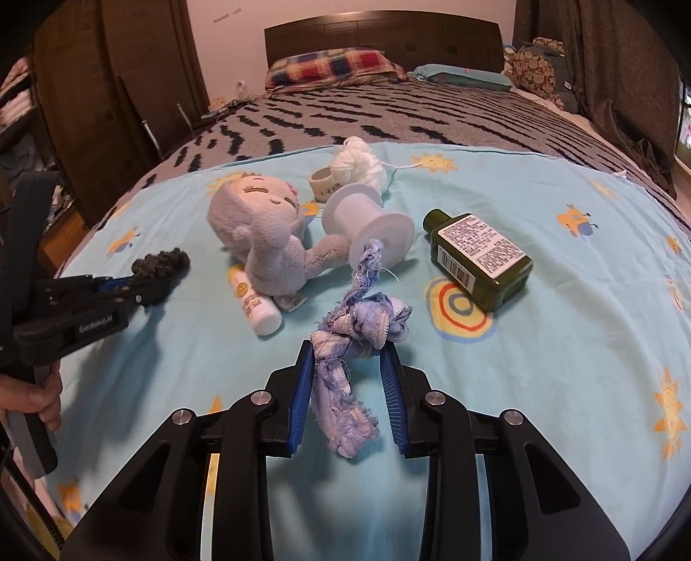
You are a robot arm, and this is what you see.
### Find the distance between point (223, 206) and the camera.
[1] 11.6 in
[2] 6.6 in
[2]

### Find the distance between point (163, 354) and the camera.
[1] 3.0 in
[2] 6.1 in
[2]

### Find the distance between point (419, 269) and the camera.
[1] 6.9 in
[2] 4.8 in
[1]

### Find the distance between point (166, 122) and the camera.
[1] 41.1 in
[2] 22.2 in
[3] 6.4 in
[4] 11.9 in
[1]

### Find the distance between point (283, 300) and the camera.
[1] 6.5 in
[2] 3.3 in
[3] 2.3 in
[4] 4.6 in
[1]

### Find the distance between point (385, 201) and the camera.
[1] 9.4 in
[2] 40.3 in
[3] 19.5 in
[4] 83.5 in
[1]

